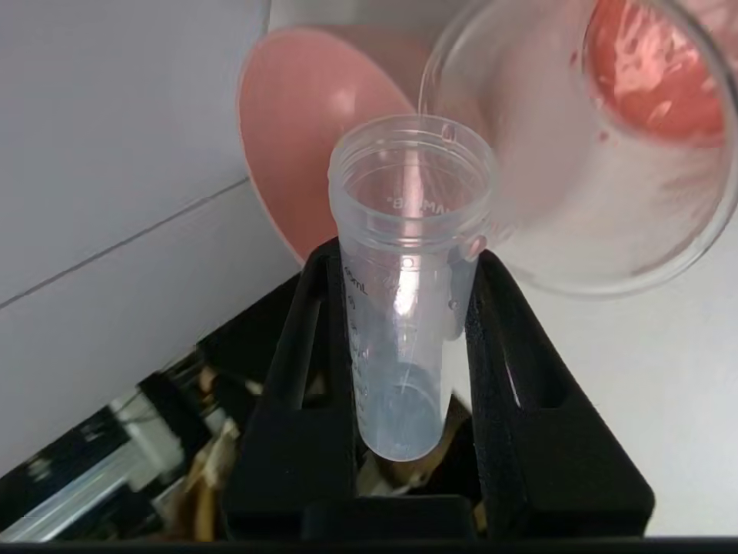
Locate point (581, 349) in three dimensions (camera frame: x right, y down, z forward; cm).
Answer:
(12.8, 4.4, 30.0)

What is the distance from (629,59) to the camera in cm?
19.4

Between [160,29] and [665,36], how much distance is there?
0.813 feet

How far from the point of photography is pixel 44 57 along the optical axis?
23.5 cm

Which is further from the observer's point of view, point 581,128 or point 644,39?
point 581,128

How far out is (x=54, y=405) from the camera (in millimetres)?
535

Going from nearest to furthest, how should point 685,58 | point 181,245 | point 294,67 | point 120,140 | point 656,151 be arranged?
point 685,58 → point 656,151 → point 294,67 → point 120,140 → point 181,245

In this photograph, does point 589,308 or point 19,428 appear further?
point 19,428

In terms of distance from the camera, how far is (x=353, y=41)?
18.5 centimetres

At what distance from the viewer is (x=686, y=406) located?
267 mm

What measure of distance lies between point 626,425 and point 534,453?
0.278m

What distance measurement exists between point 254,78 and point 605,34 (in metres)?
0.164

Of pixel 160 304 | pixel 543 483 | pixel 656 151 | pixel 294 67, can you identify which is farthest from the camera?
pixel 160 304

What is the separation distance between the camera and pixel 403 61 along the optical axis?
0.618 ft

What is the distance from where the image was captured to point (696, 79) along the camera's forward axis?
0.598 feet

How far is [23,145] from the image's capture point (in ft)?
0.856

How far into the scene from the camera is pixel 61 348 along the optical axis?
1.476 ft

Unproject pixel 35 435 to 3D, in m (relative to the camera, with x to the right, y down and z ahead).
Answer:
(-0.384, 0.183, 0.564)

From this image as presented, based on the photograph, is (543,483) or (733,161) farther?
(733,161)

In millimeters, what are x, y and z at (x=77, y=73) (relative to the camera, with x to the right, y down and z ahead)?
(-152, -106, 254)

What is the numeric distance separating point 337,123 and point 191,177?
0.536 ft

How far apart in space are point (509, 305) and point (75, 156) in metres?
0.291

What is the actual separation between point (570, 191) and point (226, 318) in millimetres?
602
